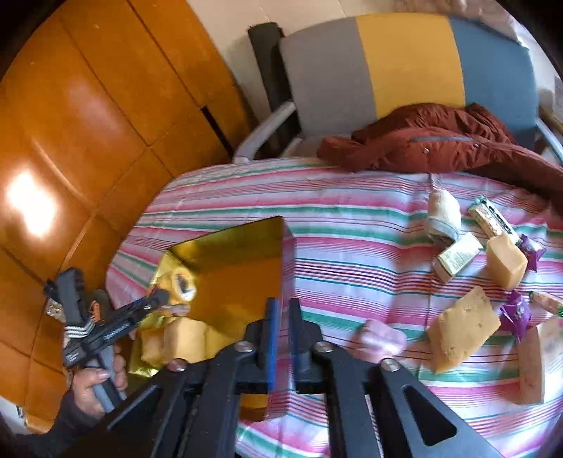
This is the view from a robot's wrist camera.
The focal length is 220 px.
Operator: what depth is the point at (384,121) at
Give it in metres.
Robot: 0.412 metres
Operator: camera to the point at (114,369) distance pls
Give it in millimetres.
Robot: 182 millimetres
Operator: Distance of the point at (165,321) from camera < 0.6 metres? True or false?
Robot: True
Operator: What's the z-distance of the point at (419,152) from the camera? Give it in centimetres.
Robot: 28.6 centimetres
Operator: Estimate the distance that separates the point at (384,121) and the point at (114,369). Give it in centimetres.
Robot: 69.0 centimetres
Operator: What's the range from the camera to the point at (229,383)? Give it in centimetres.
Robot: 6.0 centimetres
